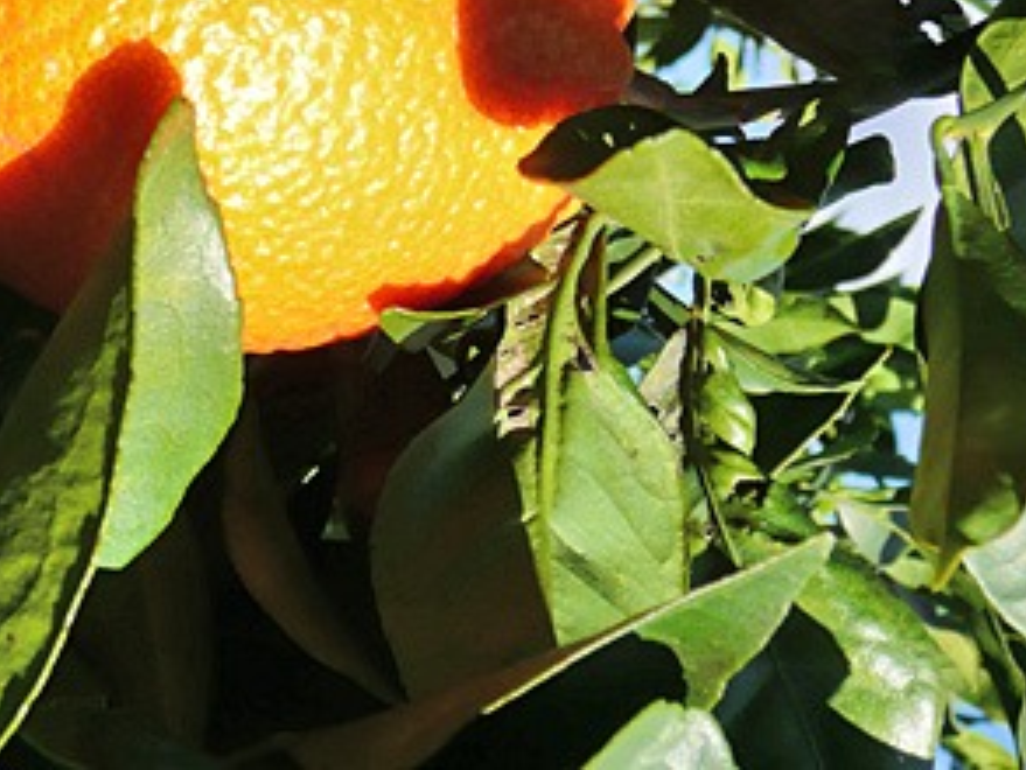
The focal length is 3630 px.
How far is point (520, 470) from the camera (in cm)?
36.2
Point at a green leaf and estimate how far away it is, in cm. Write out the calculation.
Pixel: (173, 344)
Edges: (124, 565), (190, 106)
Apparent size = √((190 − 124)² + (565 − 106)²) = 464 px
Real size ≈ 4.0 cm
Distance = focal length × real size ÷ apparent size = 3630 × 4.0 ÷ 464 = 31.3 cm
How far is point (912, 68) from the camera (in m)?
0.37
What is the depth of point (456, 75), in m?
0.36
